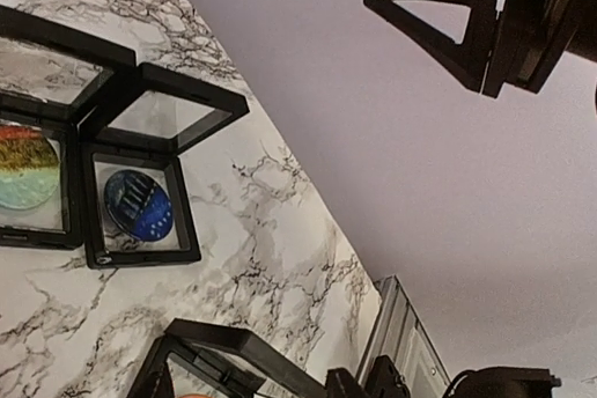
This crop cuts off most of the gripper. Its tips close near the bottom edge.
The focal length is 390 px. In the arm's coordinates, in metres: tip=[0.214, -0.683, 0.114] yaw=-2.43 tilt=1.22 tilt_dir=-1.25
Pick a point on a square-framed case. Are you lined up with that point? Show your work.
Square-framed case: pixel (38, 73)
Spot straight below the gripper: (90, 394)
Error right in the picture ≈ -0.072 m
Error up in the picture ≈ 0.163 m
Picture right, in the arm's axes = (cos(yaw), sin(yaw)) = (cos(-2.43), sin(-2.43)) = (-0.757, -0.653)
Picture up, in the arm's axes = (-sin(yaw), cos(yaw)) = (0.653, -0.757)
Move = error right · picture right + error up · picture up = -0.072 · (-0.757, -0.653) + 0.163 · (0.653, -0.757) = (0.161, -0.076) m
Target = tip + move = (0.214, -0.683) + (0.161, -0.076) = (0.375, -0.759) m
Length of the move = √(0.161² + (-0.076)²) = 0.178 m
Lined up (within 0.02 m)? 0.178 ≥ 0.02, so no
